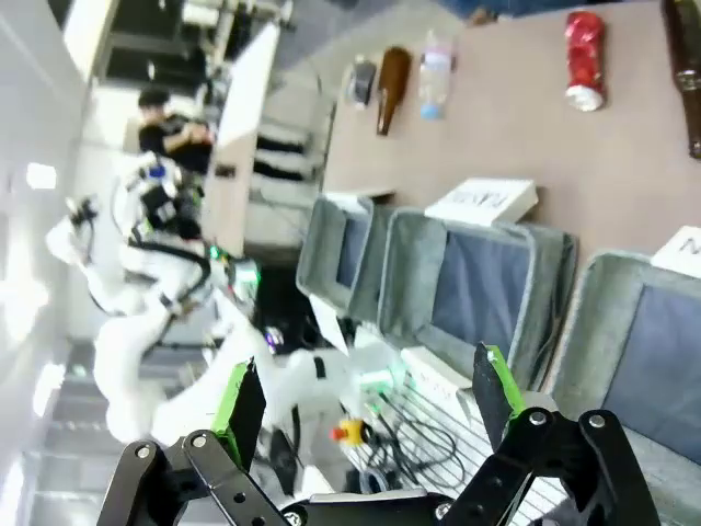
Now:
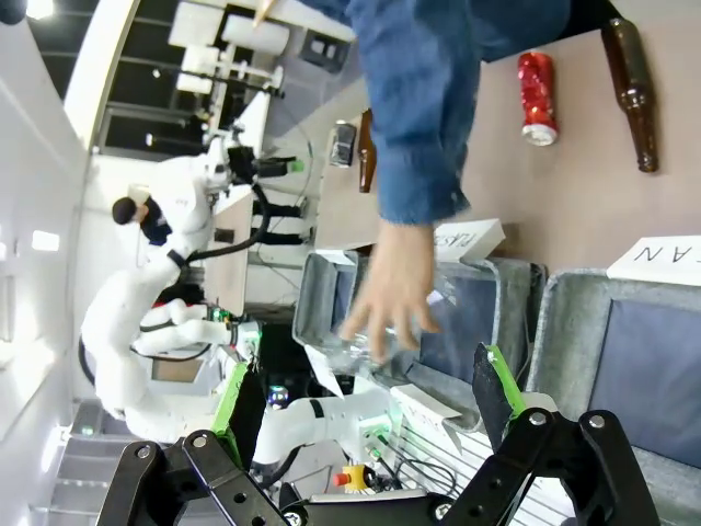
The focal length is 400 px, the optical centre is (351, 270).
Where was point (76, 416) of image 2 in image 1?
[69, 357]
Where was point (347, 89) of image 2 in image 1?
[362, 25]
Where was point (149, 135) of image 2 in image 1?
[151, 66]
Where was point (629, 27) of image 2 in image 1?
[689, 6]
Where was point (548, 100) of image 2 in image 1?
[596, 64]
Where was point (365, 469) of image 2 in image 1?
[362, 425]
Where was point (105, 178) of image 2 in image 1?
[104, 110]
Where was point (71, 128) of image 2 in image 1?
[71, 60]
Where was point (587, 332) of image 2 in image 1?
[618, 316]
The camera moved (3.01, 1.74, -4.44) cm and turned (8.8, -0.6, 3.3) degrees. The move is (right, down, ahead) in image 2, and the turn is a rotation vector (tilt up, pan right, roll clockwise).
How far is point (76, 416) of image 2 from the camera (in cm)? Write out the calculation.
In image 1: (69, 357)
Lens distortion: too large to triangulate
Depth ≈ 387.1 cm
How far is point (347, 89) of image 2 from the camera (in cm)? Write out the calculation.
In image 1: (362, 25)
Lens distortion: too large to triangulate
Depth ≈ 303.6 cm
